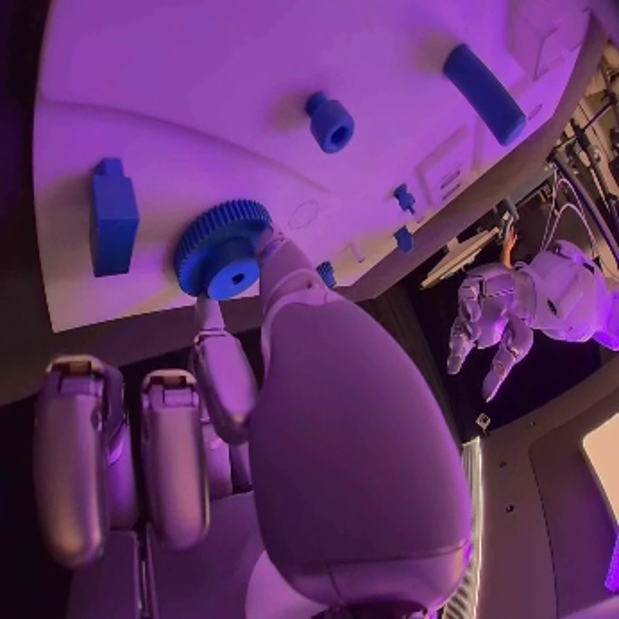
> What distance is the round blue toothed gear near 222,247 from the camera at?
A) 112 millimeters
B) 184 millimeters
A
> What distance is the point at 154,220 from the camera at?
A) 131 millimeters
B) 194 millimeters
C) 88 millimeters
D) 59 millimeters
C
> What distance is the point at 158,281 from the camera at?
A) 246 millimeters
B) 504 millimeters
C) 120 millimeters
C
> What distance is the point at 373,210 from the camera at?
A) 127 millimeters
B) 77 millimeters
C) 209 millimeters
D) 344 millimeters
C
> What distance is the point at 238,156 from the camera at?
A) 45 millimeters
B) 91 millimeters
B
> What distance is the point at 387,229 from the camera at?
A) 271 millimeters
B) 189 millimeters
A
